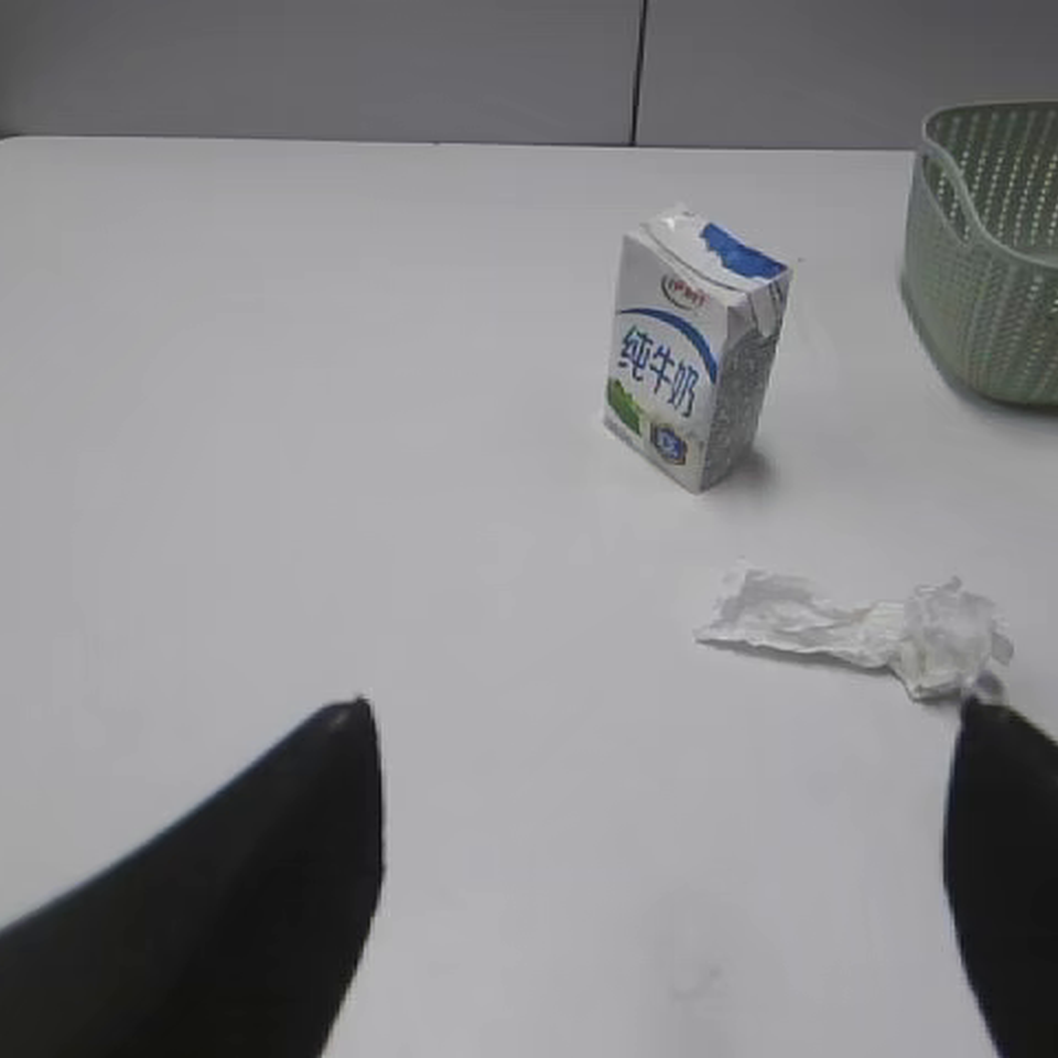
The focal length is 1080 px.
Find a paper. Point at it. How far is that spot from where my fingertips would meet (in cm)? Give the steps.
Where the fingertips would meet: pixel (659, 778), depth ≈ 12.0 cm
Paper: pixel (940, 640), depth ≈ 37.9 cm
Forward = object depth - fingertip depth = 37.9 - 12.0 = 25.9 cm
Right of the fingertips ≈ 10.3 cm
Down from the fingertips ≈ 2.0 cm
Total distance = √(forward² + right² + down²) = √(25.9² + 10.3² + 2.0²) = 27.9 cm
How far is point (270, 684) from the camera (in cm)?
37.7
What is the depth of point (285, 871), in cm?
9.2
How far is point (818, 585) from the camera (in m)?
0.425
